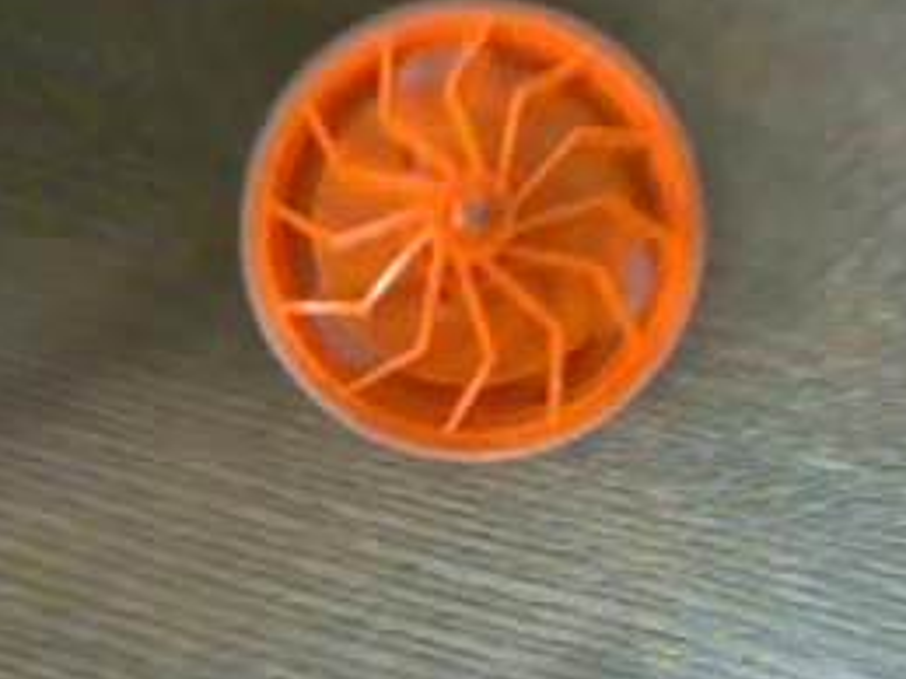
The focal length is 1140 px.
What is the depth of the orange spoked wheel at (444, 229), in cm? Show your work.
Physical span ~ 5.1 cm
Opposite edges: (243, 229), (701, 229)
Span in pixels = 701 - 243 = 458 px
Distance = focal length * physical span / span in pixels = 1140 * 5.1 / 458 = 12.7 cm
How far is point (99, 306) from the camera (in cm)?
15.3
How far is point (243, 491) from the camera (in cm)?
14.9
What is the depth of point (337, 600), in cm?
14.7
